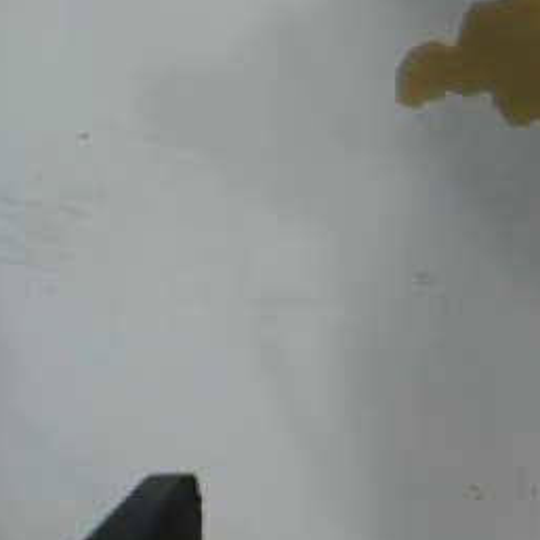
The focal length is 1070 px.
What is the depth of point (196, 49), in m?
0.355
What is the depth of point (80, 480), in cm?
40.3
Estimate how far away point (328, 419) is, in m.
0.345
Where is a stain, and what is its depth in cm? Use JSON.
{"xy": [517, 55], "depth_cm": 30.0}
